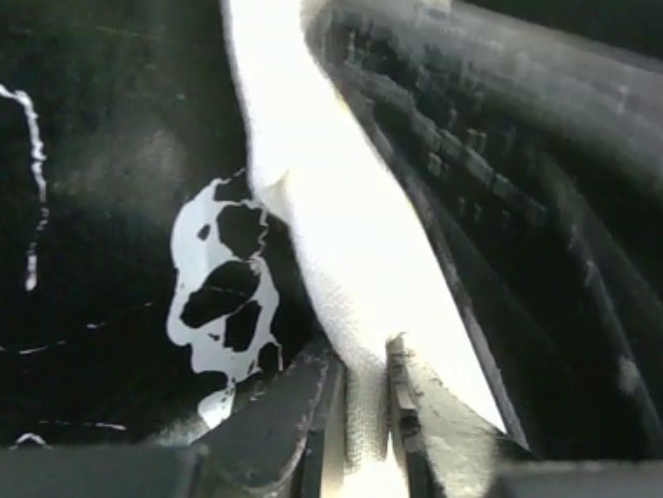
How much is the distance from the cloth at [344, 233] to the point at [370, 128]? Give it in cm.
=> 2.8 centimetres
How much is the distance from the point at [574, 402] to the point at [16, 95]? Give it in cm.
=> 7.8 centimetres
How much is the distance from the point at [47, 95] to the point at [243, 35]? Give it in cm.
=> 3.0 centimetres
